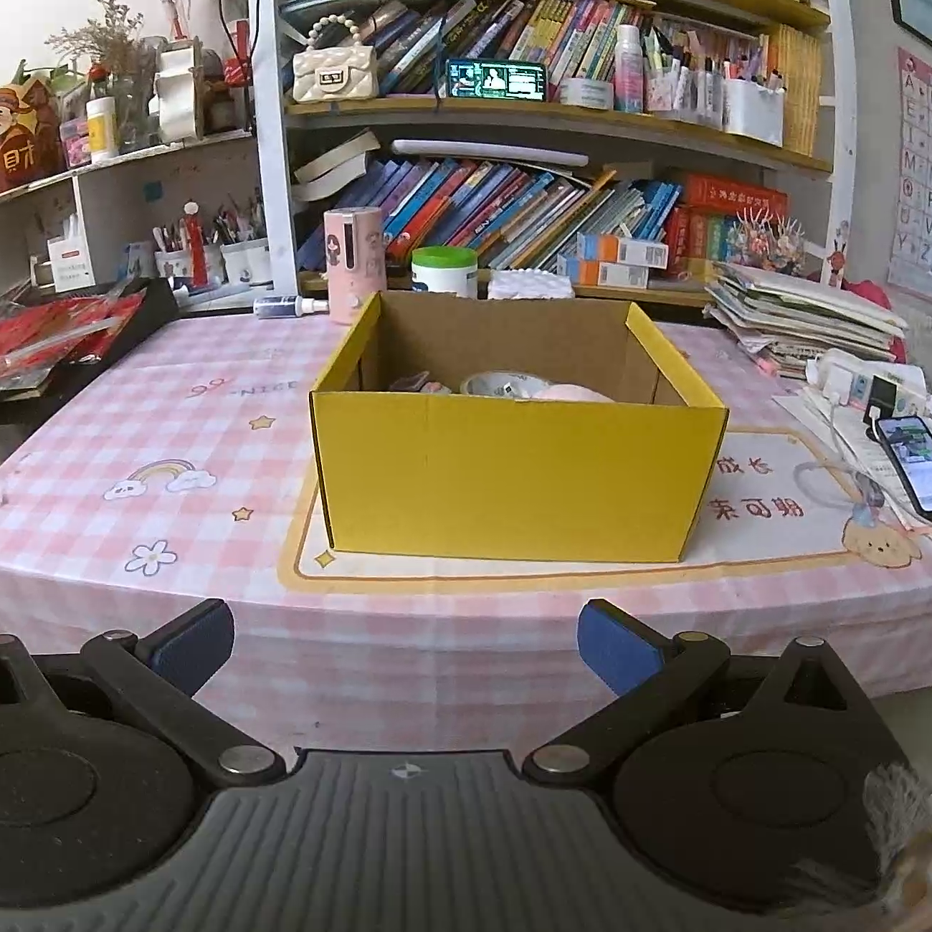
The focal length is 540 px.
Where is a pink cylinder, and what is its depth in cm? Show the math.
Position in the image: (354, 264)
Edges: (326, 267), (385, 263)
Size in pixels = √((385 − 326)² + (267 − 263)²) = 59 px
Physical size ≈ 8.1 cm
Depth = focal length × physical size / size in pixels = 540 × 8.1 / 59 = 74.1 cm
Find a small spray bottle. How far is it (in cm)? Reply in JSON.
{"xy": [289, 307], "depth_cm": 77.2}
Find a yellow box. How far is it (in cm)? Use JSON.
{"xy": [519, 480], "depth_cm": 30.4}
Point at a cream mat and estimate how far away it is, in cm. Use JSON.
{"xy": [781, 538], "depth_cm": 34.1}
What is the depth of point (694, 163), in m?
0.77
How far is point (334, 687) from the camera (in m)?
0.35
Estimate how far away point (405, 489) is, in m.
0.32
